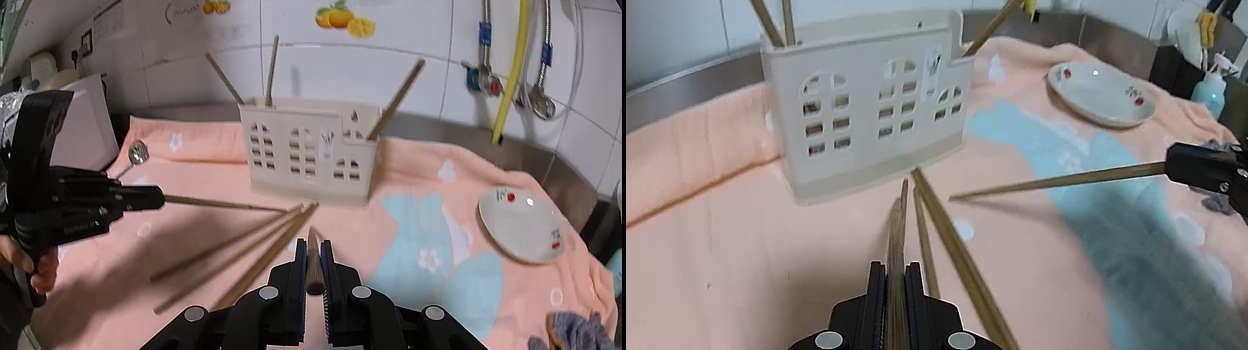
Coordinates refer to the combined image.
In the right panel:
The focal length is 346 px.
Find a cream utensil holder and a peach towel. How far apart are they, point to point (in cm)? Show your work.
Cream utensil holder: pixel (871, 115), depth ≈ 27.7 cm
Peach towel: pixel (680, 249), depth ≈ 25.2 cm
Gap across the image ≈ 19.9 cm
Depth gap = 27.7 - 25.2 = 2.5 cm
Distance = √(gap across the image² + depth gap²) = √(19.9² + 2.5²) = 20.1 cm
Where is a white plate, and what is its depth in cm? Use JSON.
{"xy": [1100, 95], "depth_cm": 48.2}
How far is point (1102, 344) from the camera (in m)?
0.196
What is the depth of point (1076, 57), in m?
0.523
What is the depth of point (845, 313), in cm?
9.0
